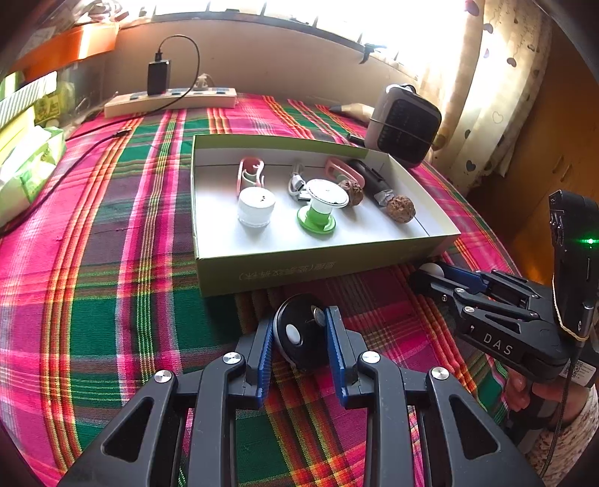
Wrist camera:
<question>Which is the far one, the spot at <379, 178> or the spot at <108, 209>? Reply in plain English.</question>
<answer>The spot at <379, 178> sits farther back.</answer>
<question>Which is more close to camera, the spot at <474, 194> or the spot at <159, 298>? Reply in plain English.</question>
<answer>That would be the spot at <159, 298>.</answer>
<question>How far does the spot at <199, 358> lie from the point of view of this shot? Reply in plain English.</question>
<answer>Its depth is about 10.4 centimeters.</answer>
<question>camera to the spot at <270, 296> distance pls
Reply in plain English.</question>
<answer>Close to 13.9 centimeters.</answer>
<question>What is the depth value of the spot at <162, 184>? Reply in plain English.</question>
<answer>17.5 centimeters from the camera.</answer>
